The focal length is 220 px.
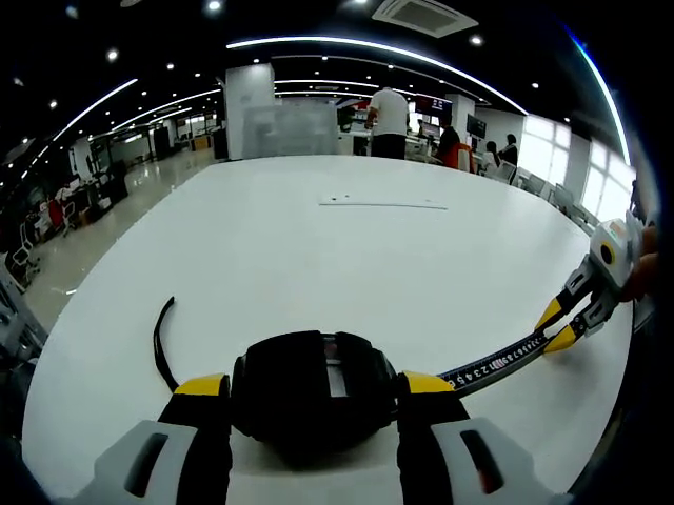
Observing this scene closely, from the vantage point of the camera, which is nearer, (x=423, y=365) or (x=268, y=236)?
(x=423, y=365)

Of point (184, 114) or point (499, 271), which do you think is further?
point (184, 114)

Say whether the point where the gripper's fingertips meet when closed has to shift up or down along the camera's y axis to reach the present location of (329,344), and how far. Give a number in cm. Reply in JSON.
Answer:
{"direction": "up", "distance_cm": 2.7}

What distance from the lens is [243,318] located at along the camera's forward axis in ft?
0.667

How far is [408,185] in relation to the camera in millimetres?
547

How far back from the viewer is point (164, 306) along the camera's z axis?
20.1 centimetres

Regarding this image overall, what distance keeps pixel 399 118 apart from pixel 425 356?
237.8 centimetres

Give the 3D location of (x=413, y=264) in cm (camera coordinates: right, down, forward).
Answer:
(11.0, -0.4, 27.2)

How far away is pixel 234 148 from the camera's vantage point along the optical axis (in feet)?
13.653

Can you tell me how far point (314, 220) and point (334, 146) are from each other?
0.777 meters

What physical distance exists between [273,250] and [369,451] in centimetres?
25.4

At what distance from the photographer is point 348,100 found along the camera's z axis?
508.1 centimetres

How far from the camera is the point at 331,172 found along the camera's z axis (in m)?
0.624

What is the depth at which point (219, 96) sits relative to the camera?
162.31 inches

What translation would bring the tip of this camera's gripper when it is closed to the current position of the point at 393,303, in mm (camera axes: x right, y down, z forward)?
(64, -22, 104)

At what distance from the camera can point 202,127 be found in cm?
457.8

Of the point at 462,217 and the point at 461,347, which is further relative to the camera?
the point at 462,217

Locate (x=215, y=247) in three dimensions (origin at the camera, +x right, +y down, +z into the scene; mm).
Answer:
(-164, -29, 300)

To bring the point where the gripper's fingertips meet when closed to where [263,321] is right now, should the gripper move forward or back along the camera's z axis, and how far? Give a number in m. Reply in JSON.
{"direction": "forward", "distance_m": 0.085}

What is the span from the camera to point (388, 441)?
11.6 centimetres

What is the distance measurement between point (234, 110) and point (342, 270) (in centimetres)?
551.2

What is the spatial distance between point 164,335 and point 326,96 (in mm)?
7128

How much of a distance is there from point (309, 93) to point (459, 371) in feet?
23.514

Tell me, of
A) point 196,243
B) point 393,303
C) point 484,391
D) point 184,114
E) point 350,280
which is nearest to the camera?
point 484,391

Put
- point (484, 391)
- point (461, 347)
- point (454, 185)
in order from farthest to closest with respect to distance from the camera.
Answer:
point (454, 185) > point (461, 347) > point (484, 391)

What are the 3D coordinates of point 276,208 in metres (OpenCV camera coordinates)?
(-0.096, -0.110, 0.405)

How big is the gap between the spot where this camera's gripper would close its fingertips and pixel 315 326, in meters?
0.084
